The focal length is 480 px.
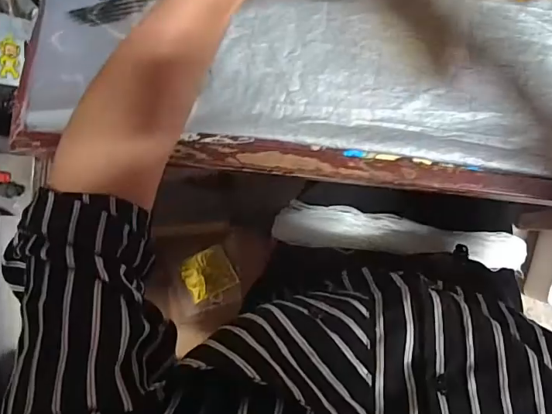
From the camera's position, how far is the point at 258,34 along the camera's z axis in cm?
46.3

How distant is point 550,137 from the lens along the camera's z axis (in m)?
0.408

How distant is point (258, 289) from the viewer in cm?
59.4

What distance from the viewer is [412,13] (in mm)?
447

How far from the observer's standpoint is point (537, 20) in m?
0.419

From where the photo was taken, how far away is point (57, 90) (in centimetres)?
48.1

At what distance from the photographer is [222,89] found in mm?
466

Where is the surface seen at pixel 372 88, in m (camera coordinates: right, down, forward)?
(0.091, -0.115, 0.444)

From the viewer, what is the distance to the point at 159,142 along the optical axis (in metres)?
0.310

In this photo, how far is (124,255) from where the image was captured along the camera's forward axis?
29.1 cm
